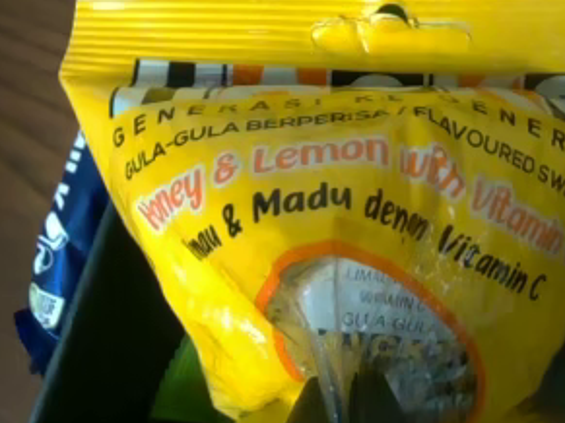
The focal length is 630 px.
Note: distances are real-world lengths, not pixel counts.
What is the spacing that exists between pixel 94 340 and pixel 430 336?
80 mm

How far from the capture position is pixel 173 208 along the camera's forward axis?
0.324 feet

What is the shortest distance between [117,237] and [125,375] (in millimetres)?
38

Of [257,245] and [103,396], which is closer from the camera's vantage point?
[257,245]

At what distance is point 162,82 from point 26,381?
17.3 cm

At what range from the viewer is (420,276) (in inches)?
3.64

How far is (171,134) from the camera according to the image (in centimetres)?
10.0

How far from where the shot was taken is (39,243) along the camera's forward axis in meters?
0.21

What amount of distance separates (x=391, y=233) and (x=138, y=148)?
4.2cm

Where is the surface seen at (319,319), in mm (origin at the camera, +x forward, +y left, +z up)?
(92, -6, -16)

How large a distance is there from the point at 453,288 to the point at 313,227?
23 mm

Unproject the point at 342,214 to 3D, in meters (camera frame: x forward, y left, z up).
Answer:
(0.092, -0.009, 0.000)

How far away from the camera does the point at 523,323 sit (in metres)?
0.10

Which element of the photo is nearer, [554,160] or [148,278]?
[554,160]

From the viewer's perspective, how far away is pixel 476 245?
9.3cm

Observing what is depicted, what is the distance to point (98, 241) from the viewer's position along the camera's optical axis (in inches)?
5.28

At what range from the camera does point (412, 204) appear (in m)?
0.09

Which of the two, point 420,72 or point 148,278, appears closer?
point 420,72

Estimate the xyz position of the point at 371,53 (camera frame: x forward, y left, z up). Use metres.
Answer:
(0.107, -0.016, 0.027)

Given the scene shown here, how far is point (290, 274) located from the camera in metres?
0.09

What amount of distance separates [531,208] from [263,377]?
49 millimetres
